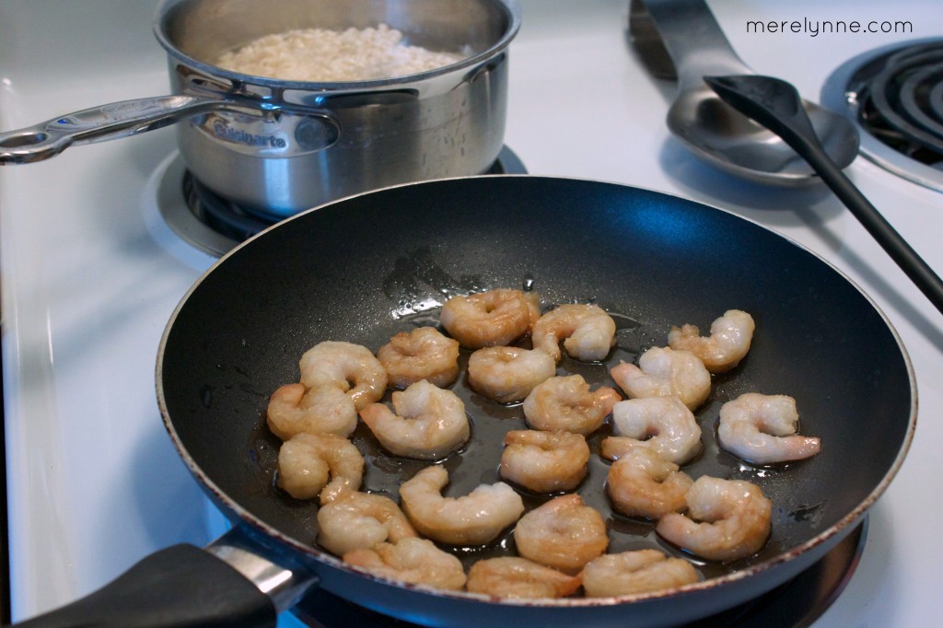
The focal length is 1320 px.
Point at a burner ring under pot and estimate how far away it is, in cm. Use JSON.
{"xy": [228, 217], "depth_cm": 65.1}
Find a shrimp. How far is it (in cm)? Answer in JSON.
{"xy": [459, 510], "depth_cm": 48.3}
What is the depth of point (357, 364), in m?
0.555
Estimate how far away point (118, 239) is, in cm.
65.1
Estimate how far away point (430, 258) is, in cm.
62.6
